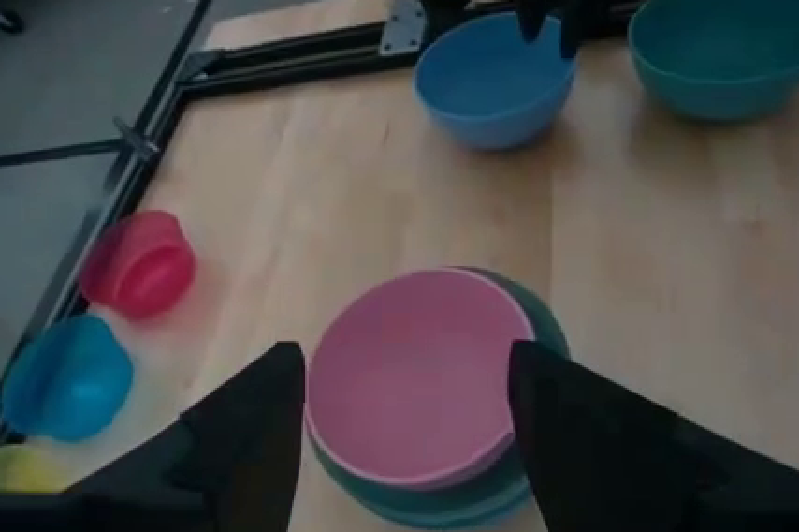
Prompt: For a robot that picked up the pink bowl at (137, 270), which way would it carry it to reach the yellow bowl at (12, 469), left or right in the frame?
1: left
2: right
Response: 1

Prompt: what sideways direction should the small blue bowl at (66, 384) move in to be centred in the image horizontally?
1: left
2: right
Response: 2

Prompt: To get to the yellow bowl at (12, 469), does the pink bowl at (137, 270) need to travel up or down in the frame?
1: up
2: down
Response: 2

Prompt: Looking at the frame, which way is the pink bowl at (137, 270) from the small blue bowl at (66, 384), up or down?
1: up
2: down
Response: 1

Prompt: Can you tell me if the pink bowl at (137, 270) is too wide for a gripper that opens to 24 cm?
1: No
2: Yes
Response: 1

